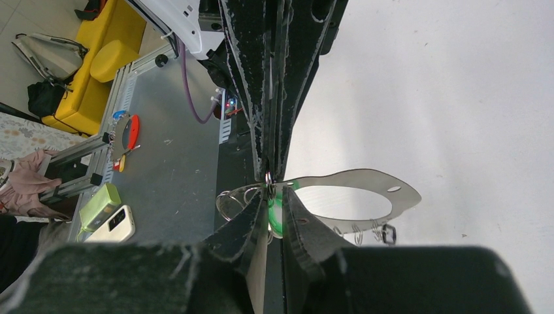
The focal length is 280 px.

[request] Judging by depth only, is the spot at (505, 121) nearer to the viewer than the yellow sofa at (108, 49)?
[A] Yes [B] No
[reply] A
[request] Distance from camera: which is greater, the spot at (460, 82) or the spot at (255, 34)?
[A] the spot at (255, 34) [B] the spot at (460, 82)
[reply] B
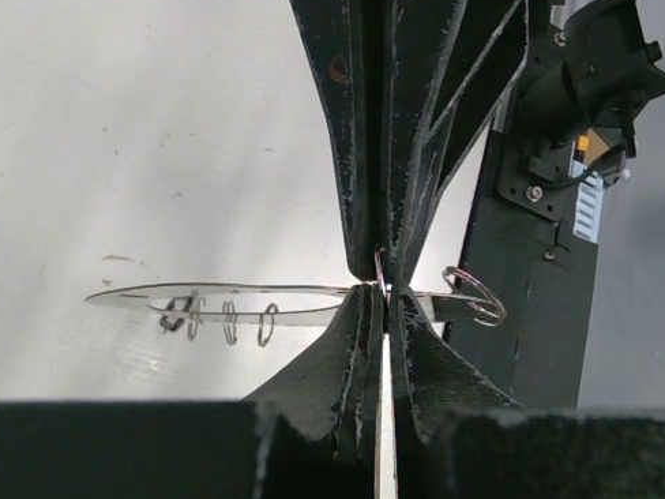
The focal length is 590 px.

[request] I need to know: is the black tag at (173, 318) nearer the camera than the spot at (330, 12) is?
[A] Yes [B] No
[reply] B
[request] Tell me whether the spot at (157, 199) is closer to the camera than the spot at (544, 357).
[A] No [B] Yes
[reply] B
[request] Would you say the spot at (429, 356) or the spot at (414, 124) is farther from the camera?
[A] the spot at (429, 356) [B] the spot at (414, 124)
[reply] B
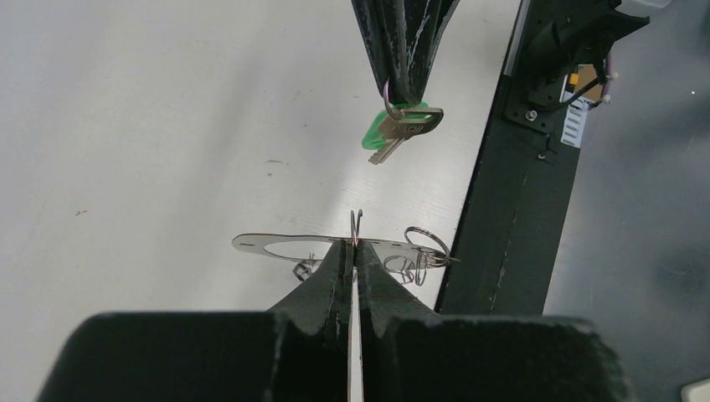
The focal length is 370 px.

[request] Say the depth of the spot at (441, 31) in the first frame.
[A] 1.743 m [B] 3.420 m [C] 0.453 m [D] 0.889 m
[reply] C
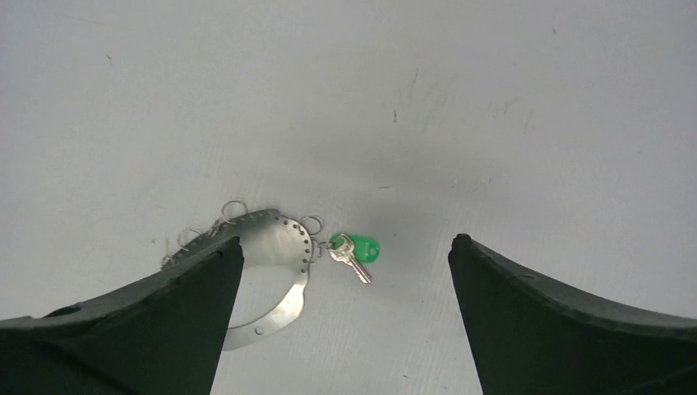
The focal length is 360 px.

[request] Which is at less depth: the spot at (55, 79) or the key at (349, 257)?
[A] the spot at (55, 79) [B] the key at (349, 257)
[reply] B
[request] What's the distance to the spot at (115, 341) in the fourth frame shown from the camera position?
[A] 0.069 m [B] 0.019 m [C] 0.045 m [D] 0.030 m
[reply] A
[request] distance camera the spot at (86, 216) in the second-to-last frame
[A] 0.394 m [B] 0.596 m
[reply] A
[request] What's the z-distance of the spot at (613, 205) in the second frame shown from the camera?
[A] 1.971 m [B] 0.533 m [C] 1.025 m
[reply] B
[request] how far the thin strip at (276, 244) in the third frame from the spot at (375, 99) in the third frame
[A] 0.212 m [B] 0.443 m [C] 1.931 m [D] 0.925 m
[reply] A
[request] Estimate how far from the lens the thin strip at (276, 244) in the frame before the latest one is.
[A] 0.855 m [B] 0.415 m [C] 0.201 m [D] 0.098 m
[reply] B
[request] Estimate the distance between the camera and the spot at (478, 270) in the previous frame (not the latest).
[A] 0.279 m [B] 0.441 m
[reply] B
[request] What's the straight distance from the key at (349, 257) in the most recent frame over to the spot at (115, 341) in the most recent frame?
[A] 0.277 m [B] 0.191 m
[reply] A
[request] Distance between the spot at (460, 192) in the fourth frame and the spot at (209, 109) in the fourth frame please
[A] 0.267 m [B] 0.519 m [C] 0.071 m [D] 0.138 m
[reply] A
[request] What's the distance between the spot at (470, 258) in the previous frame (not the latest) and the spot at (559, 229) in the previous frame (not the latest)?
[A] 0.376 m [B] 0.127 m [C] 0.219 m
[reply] B
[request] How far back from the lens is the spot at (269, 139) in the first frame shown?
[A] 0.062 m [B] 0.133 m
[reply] B
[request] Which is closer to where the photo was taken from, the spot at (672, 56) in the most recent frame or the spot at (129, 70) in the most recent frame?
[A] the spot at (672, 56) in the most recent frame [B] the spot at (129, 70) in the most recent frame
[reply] A
